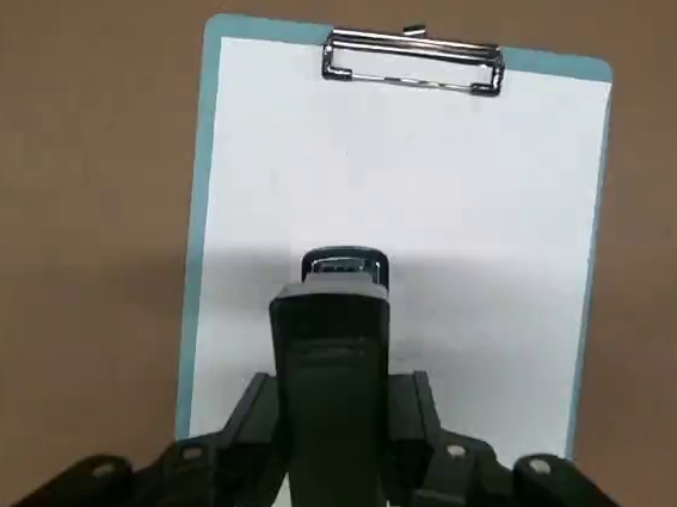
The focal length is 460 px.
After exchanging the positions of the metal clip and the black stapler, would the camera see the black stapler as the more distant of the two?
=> yes
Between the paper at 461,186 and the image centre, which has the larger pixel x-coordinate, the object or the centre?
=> the object
